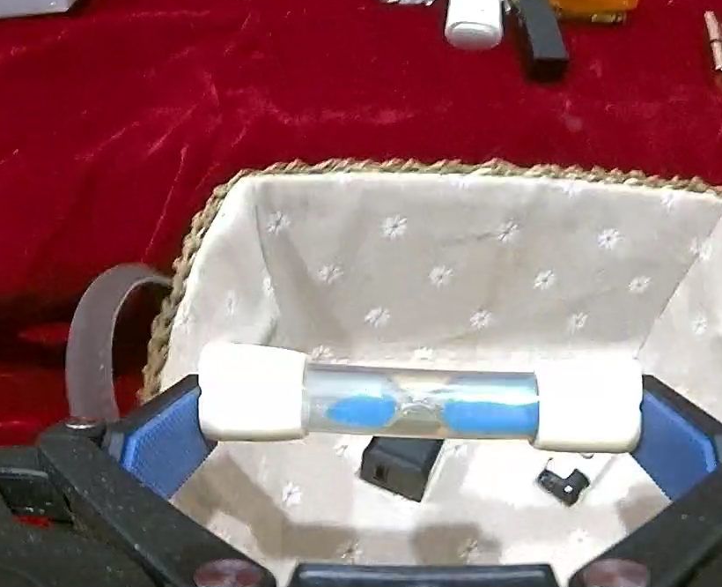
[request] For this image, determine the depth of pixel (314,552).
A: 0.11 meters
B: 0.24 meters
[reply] B
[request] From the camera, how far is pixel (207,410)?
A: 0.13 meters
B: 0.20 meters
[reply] A
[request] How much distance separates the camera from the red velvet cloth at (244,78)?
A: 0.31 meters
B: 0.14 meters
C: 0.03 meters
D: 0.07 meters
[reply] A
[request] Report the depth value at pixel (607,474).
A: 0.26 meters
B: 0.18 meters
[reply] A
